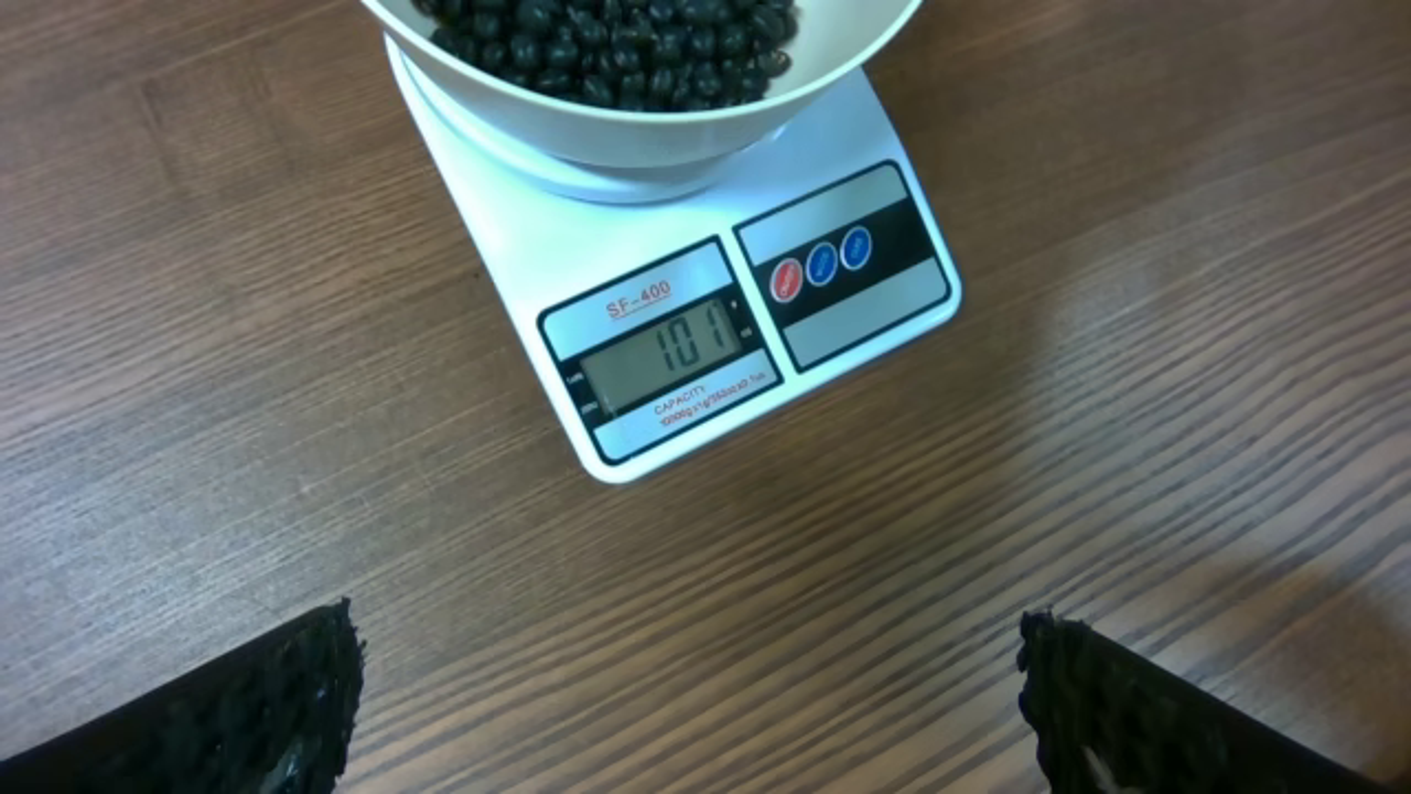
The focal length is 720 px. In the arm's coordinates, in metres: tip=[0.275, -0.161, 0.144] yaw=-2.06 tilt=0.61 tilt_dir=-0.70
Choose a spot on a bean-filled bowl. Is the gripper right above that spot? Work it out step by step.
Bean-filled bowl: pixel (642, 137)
Going straight down, the gripper lands at: (638, 556)
Offset right in the picture ≈ -0.008 m
Offset up in the picture ≈ 0.104 m
Picture right, in the arm's axes = (cos(yaw), sin(yaw)) = (cos(-2.06), sin(-2.06)) = (-0.470, -0.883)
Picture up, in the arm's axes = (-sin(yaw), cos(yaw)) = (0.883, -0.470)
Move = offset right × picture right + offset up × picture up = -0.008 × (-0.470, -0.883) + 0.104 × (0.883, -0.470) = (0.096, -0.042) m
New position = tip + move = (0.275, -0.161) + (0.096, -0.042) = (0.371, -0.203) m
Length of the move = √(0.096² + (-0.042)²) = 0.105 m
Lined up (within 0.02 m)? 0.105 ≥ 0.02, so no
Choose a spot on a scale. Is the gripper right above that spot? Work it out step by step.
Scale: pixel (750, 331)
Going straight down, the gripper lands at: (638, 556)
Offset right in the picture ≈ 0.035 m
Offset up in the picture ≈ 0.077 m
Picture right, in the arm's axes = (cos(yaw), sin(yaw)) = (cos(-2.06), sin(-2.06)) = (-0.470, -0.883)
Picture up, in the arm's axes = (-sin(yaw), cos(yaw)) = (0.883, -0.470)
Move = offset right × picture right + offset up × picture up = 0.035 × (-0.470, -0.883) + 0.077 × (0.883, -0.470) = (0.052, -0.067) m
New position = tip + move = (0.275, -0.161) + (0.052, -0.067) = (0.327, -0.228) m
Length of the move = √(0.052² + (-0.067)²) = 0.085 m
Lined up (within 0.02 m)? 0.085 ≥ 0.02, so no
